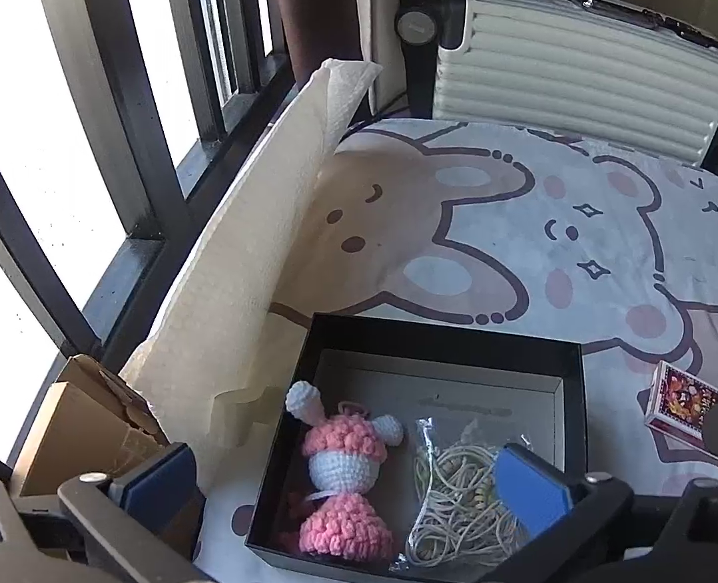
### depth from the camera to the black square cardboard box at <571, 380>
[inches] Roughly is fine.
13

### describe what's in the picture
An open black box holding a pink and white crocheted toy and a clear bag of pale cord sits on a cartoon-animal print cloth, with a brown cardboard box and a barred window to the left, a small red patterned box to the right, and a pale ridged case at the back.

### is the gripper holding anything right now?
No, the jaws are open and nothing is gripped between them.

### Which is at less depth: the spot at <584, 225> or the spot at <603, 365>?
spot at <603, 365>

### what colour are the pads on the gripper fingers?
The gripper pads are blue.

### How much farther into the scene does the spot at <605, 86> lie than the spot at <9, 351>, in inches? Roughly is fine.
11

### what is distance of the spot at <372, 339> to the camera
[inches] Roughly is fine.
14

